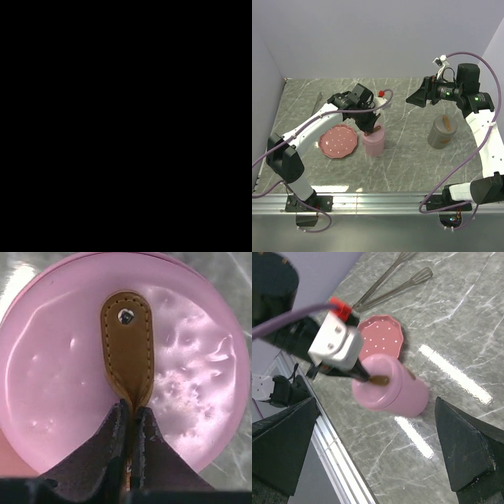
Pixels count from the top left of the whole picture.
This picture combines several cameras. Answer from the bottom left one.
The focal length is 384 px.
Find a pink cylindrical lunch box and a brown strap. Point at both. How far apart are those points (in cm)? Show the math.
Pink cylindrical lunch box: at (65, 387), depth ≈ 15.0 cm
Brown strap: at (127, 352), depth ≈ 14.6 cm
Gap across the image ≈ 2.8 cm
Depth gap = 15.0 - 14.6 = 0.4 cm
Distance = √(gap across the image² + depth gap²) = √(2.8² + 0.4²) = 2.8 cm
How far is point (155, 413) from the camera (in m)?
0.156
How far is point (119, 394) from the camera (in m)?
0.148
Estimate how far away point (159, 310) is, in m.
0.146
